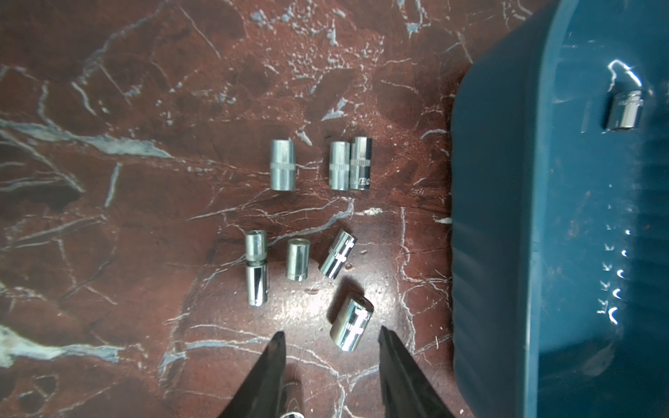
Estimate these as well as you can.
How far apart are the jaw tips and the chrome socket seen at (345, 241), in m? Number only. 0.047
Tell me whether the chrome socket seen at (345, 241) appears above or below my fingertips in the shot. above
